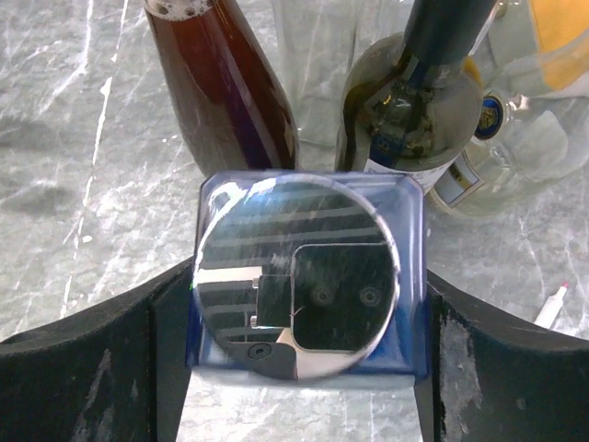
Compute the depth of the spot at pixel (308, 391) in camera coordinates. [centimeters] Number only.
34.8
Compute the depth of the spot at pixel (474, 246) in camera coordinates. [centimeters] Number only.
36.9
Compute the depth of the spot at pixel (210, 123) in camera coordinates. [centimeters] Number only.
21.0
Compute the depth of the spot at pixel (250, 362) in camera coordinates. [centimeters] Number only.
10.4
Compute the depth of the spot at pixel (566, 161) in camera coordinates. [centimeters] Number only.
24.7
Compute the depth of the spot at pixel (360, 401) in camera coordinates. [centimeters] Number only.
34.3
